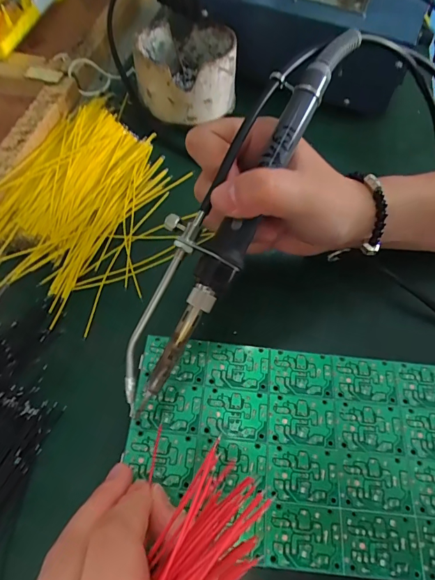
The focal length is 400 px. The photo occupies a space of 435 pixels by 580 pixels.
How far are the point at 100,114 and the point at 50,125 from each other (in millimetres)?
40

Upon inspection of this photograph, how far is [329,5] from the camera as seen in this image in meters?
0.329

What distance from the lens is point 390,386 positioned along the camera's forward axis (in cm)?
22.0

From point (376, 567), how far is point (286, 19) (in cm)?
37.9

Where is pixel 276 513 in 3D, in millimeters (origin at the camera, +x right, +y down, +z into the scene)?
(27, 104, 186)

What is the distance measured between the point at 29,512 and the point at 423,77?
32.8cm

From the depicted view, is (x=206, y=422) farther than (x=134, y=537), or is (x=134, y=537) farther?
(x=206, y=422)

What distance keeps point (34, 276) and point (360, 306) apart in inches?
8.55

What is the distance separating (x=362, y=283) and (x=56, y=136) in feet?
0.836

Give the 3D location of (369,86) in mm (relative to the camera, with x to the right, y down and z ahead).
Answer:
(106, -142, 279)

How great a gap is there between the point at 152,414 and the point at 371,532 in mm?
117

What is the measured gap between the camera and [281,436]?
0.669 ft

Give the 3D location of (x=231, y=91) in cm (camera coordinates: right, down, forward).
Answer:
(1.2, -16.9, 34.0)

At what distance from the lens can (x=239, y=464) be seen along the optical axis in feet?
0.644

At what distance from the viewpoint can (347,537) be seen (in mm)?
182

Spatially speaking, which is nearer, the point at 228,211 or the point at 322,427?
the point at 228,211

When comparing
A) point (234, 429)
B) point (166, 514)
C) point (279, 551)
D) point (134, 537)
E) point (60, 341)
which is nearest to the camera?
point (134, 537)

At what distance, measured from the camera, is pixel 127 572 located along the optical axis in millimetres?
116

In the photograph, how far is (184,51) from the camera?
0.369 meters

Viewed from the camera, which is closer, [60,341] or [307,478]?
[307,478]

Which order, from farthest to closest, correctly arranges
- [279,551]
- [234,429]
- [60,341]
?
[60,341] → [234,429] → [279,551]

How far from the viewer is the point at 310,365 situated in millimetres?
224

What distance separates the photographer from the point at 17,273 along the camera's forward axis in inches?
9.75
